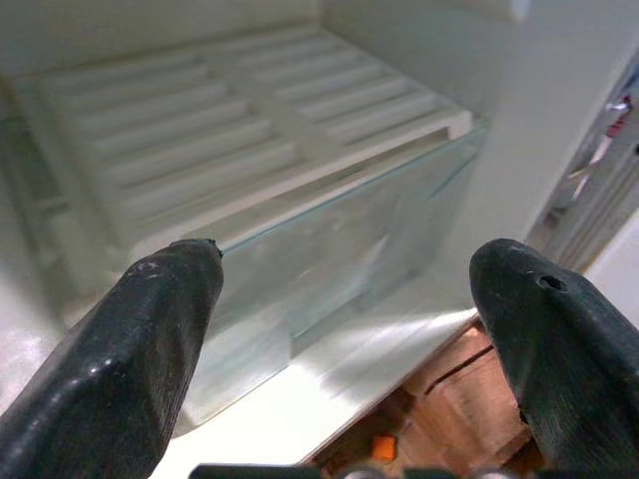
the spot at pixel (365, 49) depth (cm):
47
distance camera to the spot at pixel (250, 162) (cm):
28
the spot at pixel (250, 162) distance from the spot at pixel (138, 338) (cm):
23
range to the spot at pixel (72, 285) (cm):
22
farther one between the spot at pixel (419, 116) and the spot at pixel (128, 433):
spot at pixel (419, 116)
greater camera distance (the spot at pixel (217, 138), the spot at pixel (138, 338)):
spot at pixel (217, 138)
